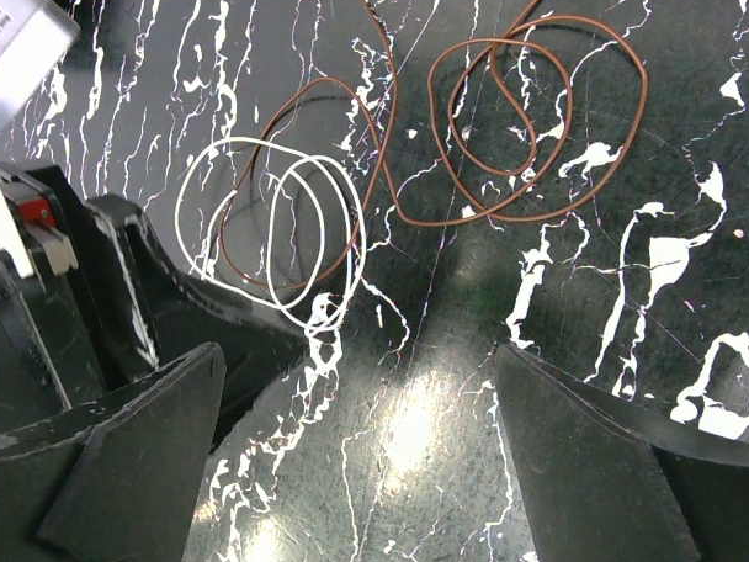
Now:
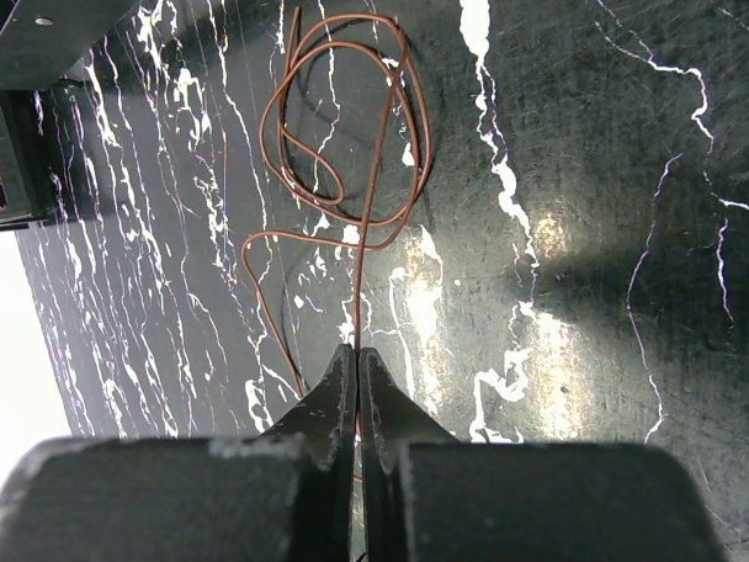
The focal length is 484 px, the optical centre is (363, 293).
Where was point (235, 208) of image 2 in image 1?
[412, 88]
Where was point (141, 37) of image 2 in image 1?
out of view
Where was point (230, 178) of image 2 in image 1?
[422, 52]
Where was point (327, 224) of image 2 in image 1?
[562, 135]
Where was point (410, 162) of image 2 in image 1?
[732, 93]
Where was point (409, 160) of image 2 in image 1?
[732, 91]
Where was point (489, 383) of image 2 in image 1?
[734, 348]
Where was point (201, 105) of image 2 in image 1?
out of view
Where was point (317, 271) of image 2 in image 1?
[517, 184]
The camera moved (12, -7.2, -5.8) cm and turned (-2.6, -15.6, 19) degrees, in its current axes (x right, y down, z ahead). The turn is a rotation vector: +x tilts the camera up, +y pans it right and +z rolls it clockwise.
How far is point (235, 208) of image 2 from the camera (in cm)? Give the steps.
Match in image 1: (412, 88)
Lens distortion: small
Corrected for the turn = (412, 88) rotated by (2.6, 15.6, -19) degrees = (472, 24)
Disparity in x = 472 - 235 = 237 px
Pixels from centre = 472 - 363 = 109 px
Depth = (focal length × move right - pixels from centre × move ahead) / disparity = (484 × 12 - 109 × (-5.8)) / 237 = (5808 - (-632.2)) / 237 = 6440.2 / 237 = 27.2 cm
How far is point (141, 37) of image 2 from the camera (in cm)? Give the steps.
Match in image 1: out of view, so can't triangulate
Estimated depth ≈ 30.0 cm
